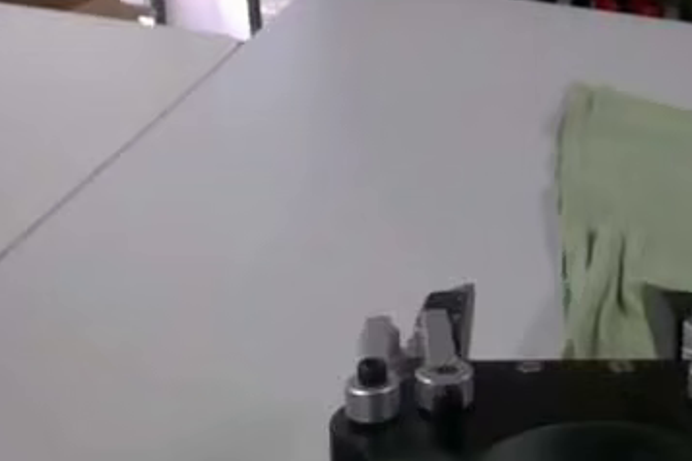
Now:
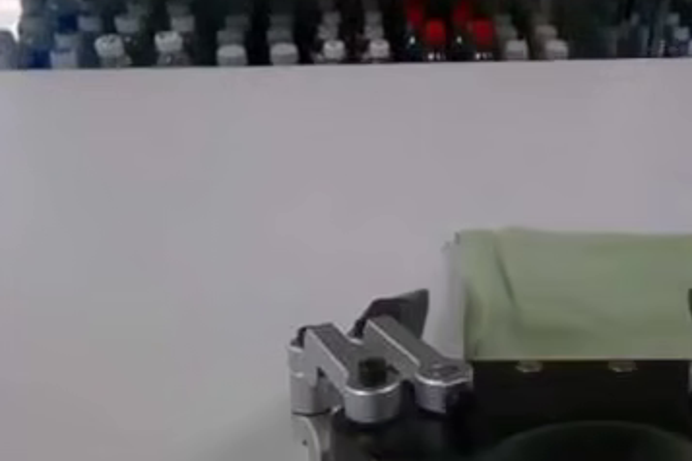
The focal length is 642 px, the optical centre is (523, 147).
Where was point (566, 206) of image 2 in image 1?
[634, 89]
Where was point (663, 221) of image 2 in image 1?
[689, 107]
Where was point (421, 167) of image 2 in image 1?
[557, 56]
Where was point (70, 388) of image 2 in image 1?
[380, 99]
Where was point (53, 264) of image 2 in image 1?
[373, 59]
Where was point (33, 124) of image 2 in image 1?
[363, 2]
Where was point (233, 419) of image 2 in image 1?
[443, 124]
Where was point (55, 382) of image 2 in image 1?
[374, 96]
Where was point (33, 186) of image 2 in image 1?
[364, 28]
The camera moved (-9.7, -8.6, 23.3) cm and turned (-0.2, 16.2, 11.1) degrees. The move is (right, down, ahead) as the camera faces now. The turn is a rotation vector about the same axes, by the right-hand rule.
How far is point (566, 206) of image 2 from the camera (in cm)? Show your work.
In image 1: (634, 89)
Lens distortion: small
Corrected for the turn = (634, 89) rotated by (0.2, -16.2, -11.1) degrees = (439, 84)
Shift in x = 439 - 566 = -127 px
Pixels from centre = 439 - 523 = -84 px
Depth = (focal length * move right - pixels from centre * move ahead) / shift = (642 * (-9.7) - (-84) * 23.3) / (-127) = (-6227.4 - (-1957.2)) / (-127) = -4270.2 / (-127) = 33.6 cm
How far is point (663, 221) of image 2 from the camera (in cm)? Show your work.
In image 1: (689, 107)
Lens distortion: small
Corrected for the turn = (689, 107) rotated by (0.2, -16.2, -11.1) degrees = (494, 93)
Shift in x = 494 - 663 = -169 px
Pixels from centre = 494 - 523 = -29 px
Depth = (focal length * move right - pixels from centre * move ahead) / shift = (642 * (-9.7) - (-29) * 23.3) / (-169) = (-6227.4 - (-675.7)) / (-169) = -5551.7 / (-169) = 32.9 cm
